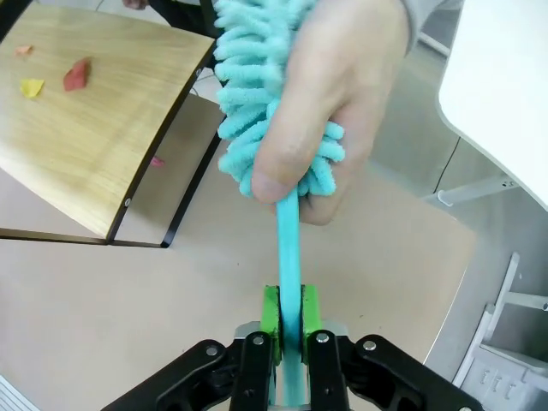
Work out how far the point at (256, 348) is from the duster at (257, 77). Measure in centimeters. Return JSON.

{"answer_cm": 11.6}

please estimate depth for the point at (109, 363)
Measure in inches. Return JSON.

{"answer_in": 14.4}

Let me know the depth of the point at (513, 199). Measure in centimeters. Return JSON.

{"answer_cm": 129.5}

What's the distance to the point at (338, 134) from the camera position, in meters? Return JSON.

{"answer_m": 0.140}

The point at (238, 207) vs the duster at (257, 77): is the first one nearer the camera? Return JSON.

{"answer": false}

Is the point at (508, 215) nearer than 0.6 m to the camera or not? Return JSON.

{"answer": false}

